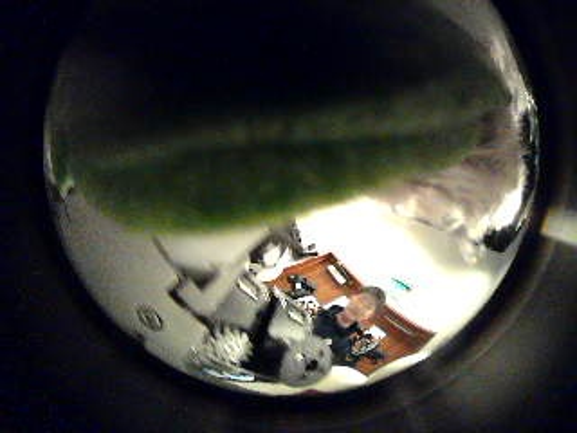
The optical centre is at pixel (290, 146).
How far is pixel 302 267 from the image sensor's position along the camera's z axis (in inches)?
45.79

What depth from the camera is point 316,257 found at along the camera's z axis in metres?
1.21
